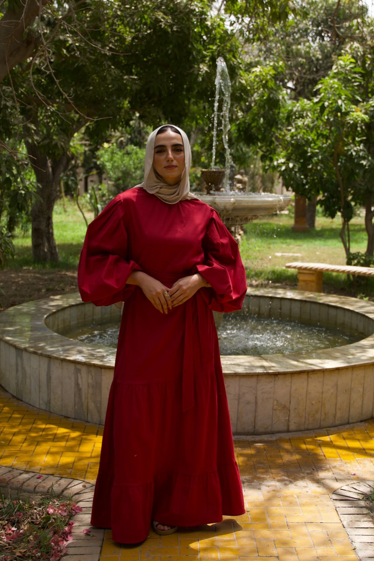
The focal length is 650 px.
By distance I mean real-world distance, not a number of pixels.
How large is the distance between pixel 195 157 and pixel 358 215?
4.45 meters

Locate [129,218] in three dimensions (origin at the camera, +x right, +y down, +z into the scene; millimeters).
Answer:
(-245, -264, 2747)

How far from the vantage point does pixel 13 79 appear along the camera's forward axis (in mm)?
7709

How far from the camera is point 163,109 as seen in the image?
9104 millimetres

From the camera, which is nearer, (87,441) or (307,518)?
(307,518)

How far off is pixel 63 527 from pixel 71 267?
8593 millimetres

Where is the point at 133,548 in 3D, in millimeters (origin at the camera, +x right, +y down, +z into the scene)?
(-226, 1128, 2761)

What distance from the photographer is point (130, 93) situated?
8.82m

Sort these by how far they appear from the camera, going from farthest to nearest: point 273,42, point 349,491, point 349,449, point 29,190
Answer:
point 273,42
point 29,190
point 349,449
point 349,491

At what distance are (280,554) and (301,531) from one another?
0.76ft

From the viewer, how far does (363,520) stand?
9.94 ft

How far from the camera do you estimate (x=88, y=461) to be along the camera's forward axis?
365 cm

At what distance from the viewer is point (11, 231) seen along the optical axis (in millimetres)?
10405

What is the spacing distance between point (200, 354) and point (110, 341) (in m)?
3.13

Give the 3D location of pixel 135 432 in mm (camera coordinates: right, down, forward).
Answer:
(-215, 639, 2741)

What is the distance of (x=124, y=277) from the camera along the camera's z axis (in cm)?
264

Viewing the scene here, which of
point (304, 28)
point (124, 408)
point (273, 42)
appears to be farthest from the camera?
point (304, 28)

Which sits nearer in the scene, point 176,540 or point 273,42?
point 176,540

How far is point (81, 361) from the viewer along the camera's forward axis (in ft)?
13.7

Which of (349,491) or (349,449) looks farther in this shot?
(349,449)

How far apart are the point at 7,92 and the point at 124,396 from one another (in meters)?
5.46

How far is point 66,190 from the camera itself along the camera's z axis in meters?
18.0

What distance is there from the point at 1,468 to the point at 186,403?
124 cm
